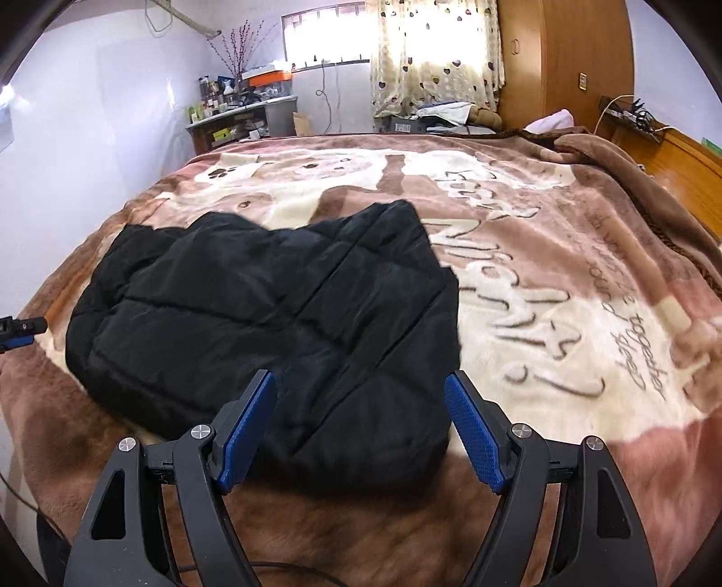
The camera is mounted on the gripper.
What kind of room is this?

A bedroom

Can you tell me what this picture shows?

A gripper with blue pads is reaching toward a black quilted item lying on a bed with a brown and cream blanket.

Range to the point at (542, 280) (meters)?

0.361

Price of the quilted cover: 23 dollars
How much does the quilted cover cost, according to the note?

The quilted cover costs 23 dollars.

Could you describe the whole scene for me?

A bedroom is seen from behind a dark two-fingered gripper, with a black quilted piece of fabric lying on a fuzzy patterned blanket. Behind the bed are a window with a patterned curtain, a tall wooden cabinet and a small unit crowded with odds and ends. The walls are pale, and daylight comes in through the window.

